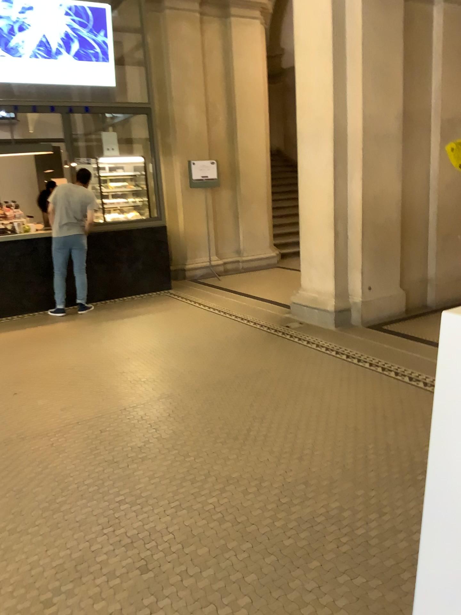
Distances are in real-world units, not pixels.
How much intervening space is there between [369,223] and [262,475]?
9.88 feet

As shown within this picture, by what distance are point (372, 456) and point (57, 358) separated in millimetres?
3001

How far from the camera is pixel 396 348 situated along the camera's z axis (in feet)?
13.9

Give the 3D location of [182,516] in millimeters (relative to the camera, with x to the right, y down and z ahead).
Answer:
(-217, 933, 2279)

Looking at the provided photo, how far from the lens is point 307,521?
2.19 m

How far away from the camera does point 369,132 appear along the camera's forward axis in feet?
15.3

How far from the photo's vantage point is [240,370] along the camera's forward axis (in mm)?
4023

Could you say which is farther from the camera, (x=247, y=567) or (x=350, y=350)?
(x=350, y=350)

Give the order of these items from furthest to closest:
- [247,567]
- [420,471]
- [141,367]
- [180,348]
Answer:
[180,348] > [141,367] > [420,471] > [247,567]

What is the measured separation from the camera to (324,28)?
4574 mm

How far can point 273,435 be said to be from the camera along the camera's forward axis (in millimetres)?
2959

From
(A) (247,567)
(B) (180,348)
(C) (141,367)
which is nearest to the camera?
(A) (247,567)

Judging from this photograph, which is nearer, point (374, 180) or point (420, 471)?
point (420, 471)

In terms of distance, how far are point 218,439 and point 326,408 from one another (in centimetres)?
75

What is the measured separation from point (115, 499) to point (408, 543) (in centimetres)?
131

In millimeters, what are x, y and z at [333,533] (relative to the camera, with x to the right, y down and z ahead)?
(419, 932, 2107)

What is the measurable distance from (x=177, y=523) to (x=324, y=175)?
3.61 meters

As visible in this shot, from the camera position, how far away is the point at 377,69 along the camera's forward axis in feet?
14.9

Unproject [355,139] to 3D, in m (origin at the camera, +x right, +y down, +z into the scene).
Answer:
(1.13, -1.52, 4.71)

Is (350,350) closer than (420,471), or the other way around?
(420,471)

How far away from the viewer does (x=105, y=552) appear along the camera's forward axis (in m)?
2.09

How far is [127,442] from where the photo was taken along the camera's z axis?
297 cm

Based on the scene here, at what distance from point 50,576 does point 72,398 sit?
1771 mm
